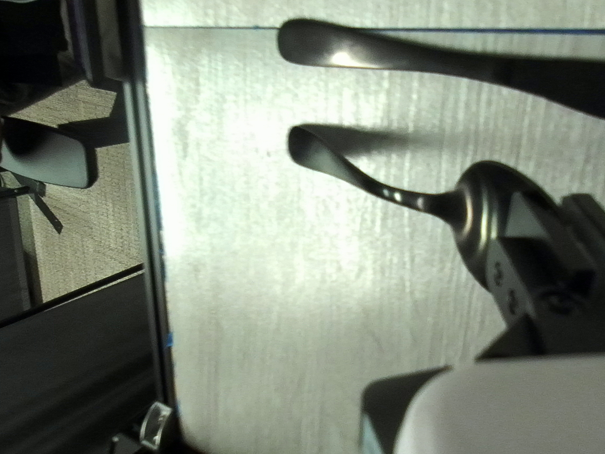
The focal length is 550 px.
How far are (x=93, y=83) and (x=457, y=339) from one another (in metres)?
0.268

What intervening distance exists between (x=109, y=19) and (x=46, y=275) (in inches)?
88.48

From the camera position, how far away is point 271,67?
0.291 metres

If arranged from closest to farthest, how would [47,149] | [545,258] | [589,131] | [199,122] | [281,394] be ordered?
[545,258], [589,131], [199,122], [281,394], [47,149]

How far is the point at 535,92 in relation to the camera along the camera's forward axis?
0.217 m

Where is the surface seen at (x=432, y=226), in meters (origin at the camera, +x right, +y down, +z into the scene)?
(0.062, 0.000, 0.263)

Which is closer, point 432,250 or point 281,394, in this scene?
point 432,250

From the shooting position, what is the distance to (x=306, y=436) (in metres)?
0.358

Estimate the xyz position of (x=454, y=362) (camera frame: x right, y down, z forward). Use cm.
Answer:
(7.8, 6.9, 27.7)

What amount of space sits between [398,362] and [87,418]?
93.0 cm

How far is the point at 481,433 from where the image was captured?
0.072 metres

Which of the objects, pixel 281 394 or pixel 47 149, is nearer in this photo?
pixel 281 394

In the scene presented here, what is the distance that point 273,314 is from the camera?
1.125ft

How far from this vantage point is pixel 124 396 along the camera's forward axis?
43.84 inches

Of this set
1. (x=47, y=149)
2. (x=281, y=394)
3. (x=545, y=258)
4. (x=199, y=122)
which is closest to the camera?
(x=545, y=258)

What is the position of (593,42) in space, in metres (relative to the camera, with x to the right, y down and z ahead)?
(0.109, -0.069, 0.203)

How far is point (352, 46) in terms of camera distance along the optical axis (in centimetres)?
26.0

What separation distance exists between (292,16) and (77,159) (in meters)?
0.590

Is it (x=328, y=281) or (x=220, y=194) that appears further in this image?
(x=220, y=194)

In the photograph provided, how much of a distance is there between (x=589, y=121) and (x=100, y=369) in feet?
3.825

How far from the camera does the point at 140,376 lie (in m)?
1.168

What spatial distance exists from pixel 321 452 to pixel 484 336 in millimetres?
149

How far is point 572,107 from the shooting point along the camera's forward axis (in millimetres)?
211
